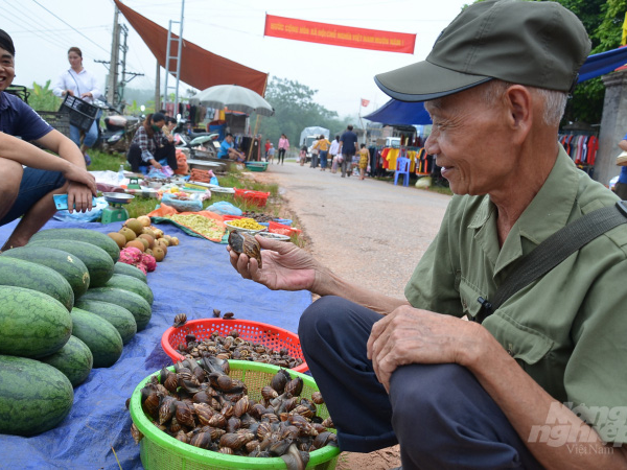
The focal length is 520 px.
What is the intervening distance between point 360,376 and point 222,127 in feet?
68.2

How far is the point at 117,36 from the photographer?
1995 centimetres

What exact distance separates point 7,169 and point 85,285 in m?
1.11

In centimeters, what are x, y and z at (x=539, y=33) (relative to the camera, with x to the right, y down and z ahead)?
(62, -55, 144)

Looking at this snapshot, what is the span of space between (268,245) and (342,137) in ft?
69.2

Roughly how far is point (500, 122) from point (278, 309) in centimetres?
293

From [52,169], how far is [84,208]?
1.10 feet

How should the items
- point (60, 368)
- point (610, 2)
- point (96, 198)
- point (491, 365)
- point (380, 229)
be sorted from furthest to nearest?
point (610, 2), point (380, 229), point (96, 198), point (60, 368), point (491, 365)

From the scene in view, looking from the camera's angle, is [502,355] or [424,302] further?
[424,302]

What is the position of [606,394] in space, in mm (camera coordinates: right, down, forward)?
(663, 361, 1198)

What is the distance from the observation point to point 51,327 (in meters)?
2.12

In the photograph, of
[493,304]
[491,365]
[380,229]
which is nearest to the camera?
[491,365]

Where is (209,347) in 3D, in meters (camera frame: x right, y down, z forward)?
(-0.57, 0.61, 2.83)

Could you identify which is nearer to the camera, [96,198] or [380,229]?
[96,198]

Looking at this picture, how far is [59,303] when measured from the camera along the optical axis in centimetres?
226

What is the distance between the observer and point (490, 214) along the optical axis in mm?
1760

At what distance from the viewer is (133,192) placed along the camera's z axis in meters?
7.54

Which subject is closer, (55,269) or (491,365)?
(491,365)

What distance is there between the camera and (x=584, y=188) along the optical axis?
154 cm

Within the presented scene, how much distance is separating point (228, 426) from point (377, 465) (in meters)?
0.82

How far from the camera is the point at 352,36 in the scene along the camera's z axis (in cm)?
2280

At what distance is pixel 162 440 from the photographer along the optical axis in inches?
69.3

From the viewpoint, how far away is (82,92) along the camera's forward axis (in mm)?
9586
